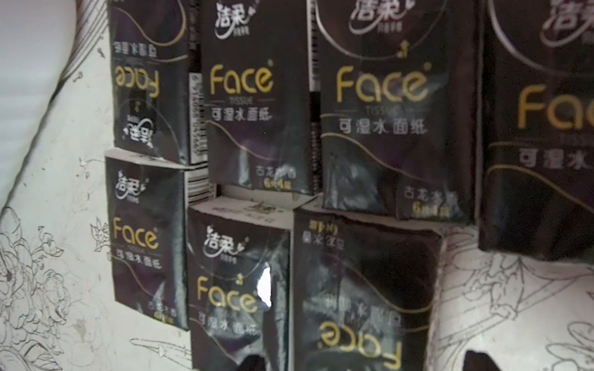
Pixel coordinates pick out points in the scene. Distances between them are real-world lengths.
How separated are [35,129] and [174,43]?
13.8cm

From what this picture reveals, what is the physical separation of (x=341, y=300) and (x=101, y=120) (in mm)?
159

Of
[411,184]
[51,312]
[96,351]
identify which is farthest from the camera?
[51,312]

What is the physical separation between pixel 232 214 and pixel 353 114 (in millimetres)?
63

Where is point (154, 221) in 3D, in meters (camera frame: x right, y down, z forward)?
(-0.053, 0.012, 0.165)

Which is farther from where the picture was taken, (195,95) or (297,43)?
(195,95)

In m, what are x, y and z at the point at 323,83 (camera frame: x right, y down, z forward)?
(0.008, -0.028, 0.111)

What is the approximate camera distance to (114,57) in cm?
16.2

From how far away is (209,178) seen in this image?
0.149 meters

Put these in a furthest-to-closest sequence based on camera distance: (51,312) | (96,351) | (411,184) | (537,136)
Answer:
(51,312), (96,351), (411,184), (537,136)

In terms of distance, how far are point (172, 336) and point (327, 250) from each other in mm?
127

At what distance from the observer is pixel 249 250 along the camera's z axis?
0.140 m

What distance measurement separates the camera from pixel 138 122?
0.524ft

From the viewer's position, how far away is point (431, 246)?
0.104 metres

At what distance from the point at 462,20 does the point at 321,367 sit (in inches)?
4.17

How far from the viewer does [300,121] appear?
119mm

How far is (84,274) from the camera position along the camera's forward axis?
0.248m

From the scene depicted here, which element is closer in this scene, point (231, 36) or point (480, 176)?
point (480, 176)

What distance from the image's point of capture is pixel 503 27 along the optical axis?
0.265ft

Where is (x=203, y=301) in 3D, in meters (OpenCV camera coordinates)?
(-0.033, 0.040, 0.157)

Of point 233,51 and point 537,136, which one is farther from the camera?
point 233,51

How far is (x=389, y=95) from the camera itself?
100mm

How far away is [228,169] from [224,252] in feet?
0.093
